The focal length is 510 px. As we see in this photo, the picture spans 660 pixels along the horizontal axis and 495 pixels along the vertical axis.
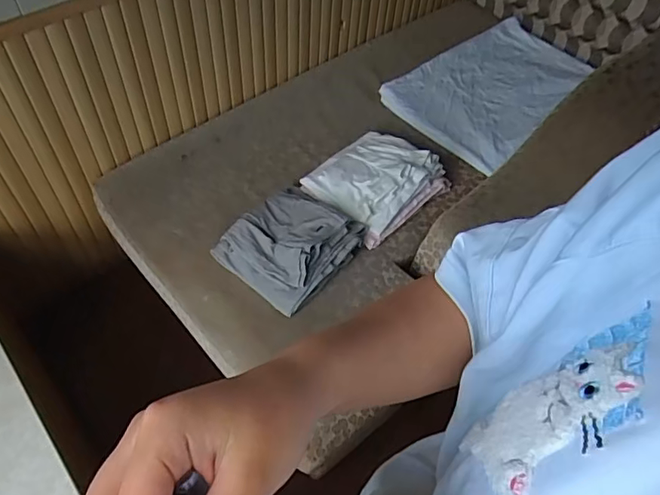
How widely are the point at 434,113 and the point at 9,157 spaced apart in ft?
3.913

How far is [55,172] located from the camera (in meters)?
1.308

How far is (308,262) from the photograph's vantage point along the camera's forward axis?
43.34 inches

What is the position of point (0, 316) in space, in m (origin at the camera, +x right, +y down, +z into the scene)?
(-0.920, 0.193, 1.363)

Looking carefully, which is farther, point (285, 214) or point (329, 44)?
point (329, 44)

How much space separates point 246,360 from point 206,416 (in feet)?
2.962

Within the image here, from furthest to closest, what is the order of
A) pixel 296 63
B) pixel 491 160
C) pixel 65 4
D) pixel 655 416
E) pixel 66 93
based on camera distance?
1. pixel 296 63
2. pixel 491 160
3. pixel 66 93
4. pixel 65 4
5. pixel 655 416

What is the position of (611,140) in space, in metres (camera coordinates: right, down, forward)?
(0.669, -0.255, 1.290)

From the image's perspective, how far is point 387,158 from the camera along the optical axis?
131.4 centimetres

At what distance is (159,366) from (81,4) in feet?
3.136

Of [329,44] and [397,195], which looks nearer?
[397,195]

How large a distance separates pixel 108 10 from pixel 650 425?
127.1 centimetres

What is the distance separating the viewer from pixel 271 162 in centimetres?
142.9

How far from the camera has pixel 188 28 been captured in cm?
130.8

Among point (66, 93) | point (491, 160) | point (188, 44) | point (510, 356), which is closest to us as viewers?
point (510, 356)

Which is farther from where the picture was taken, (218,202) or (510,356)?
(218,202)

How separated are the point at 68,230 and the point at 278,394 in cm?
144.4

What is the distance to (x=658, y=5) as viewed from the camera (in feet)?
5.363

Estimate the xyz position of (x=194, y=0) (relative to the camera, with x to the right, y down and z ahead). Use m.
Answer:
(-0.340, -0.621, 1.268)

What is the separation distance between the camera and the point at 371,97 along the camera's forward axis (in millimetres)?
1686

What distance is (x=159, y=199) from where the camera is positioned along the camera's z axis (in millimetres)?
1300

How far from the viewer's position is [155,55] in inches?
50.84

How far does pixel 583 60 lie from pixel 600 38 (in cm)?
12.7
